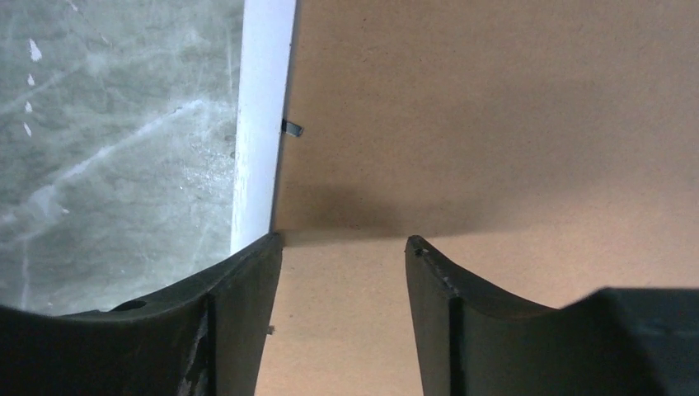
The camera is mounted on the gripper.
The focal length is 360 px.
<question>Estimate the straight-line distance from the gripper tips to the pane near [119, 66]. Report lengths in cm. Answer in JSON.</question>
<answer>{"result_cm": 10}</answer>
